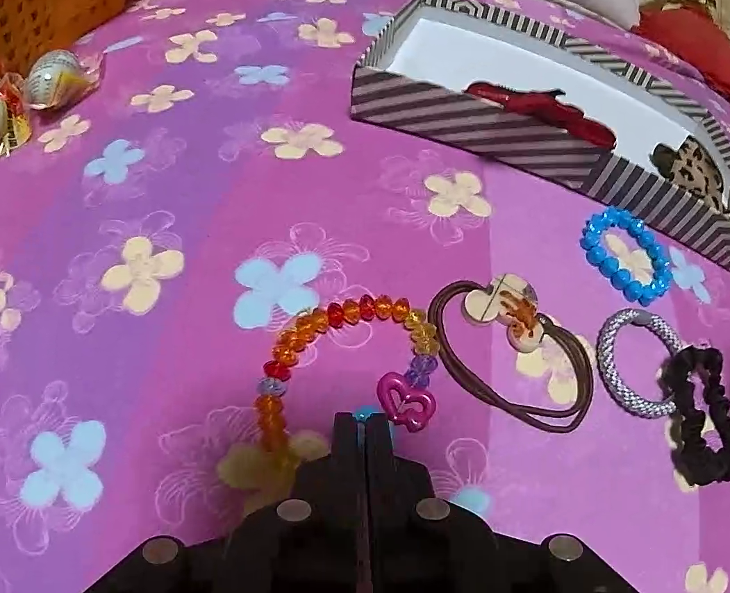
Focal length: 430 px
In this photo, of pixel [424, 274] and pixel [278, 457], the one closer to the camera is pixel [278, 457].
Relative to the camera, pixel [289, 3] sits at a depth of 37 centimeters.
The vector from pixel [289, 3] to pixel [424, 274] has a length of 37 centimeters.
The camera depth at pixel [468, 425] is 15 centimeters.
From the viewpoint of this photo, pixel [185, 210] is 19 centimeters away.
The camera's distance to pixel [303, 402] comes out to 15 centimeters.
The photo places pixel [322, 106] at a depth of 25 centimeters.
